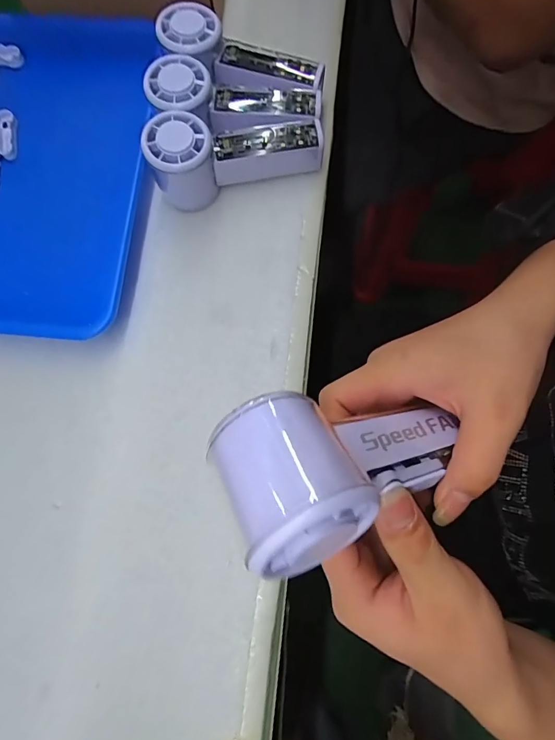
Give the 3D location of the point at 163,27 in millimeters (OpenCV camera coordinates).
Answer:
(-101, -308, 380)

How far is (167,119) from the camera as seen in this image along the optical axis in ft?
1.160

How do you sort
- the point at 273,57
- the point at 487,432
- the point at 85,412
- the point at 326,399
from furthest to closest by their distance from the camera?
the point at 273,57 > the point at 85,412 > the point at 326,399 > the point at 487,432

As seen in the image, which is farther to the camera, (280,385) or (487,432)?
(280,385)

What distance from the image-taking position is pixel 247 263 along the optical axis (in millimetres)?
374

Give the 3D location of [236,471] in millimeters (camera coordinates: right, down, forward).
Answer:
(-15, 40, 153)

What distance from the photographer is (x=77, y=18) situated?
436mm

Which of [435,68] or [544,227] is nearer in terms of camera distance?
[544,227]

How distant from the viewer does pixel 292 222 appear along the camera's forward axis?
38.5 cm

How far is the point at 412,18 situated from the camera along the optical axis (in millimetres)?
493

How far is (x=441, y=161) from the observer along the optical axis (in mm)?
596

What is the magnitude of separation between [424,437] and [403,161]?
52.2cm

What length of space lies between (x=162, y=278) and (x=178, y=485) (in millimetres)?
192

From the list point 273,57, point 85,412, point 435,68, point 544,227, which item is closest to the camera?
point 544,227

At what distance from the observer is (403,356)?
8.24 inches

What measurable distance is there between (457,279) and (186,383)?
2.851 ft

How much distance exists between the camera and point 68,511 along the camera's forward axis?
0.335 m

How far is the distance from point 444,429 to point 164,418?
22.5cm

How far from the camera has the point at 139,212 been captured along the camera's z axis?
1.276 feet

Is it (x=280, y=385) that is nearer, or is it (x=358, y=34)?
(x=280, y=385)

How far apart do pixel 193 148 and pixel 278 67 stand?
0.427 ft

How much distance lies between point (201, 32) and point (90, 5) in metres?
0.141

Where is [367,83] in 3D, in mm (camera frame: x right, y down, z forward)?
(119, -372, 532)
